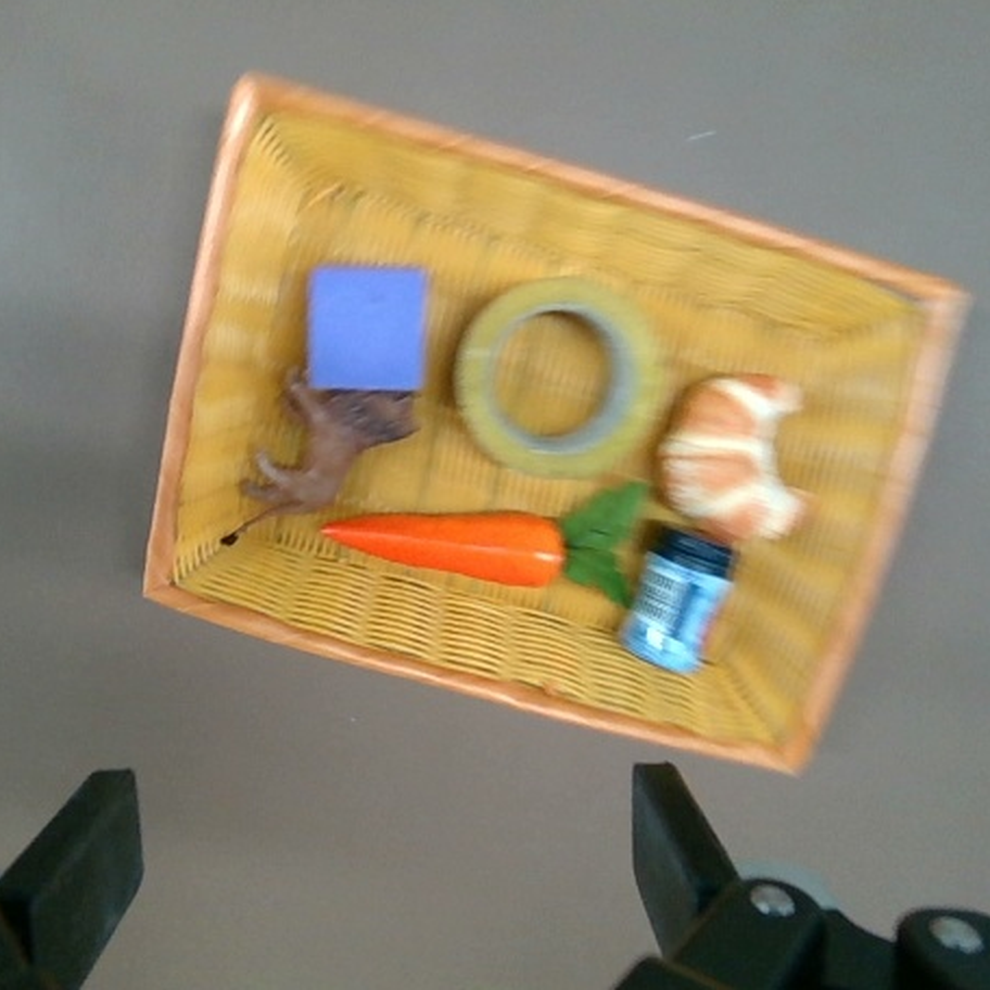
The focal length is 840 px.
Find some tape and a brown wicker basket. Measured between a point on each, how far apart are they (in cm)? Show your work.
Tape: at (585, 452), depth ≈ 49.6 cm
Brown wicker basket: at (324, 176), depth ≈ 47.1 cm
Gap in the image plane ≈ 21.5 cm
Depth gap = 49.6 - 47.1 = 2.5 cm
Total distance = sqrt(gap in the image plane^2 + depth gap^2) = sqrt(21.5^2 + 2.5^2) = 21.6 cm
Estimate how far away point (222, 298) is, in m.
0.441
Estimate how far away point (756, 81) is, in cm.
47.9
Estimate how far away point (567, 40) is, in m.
0.474
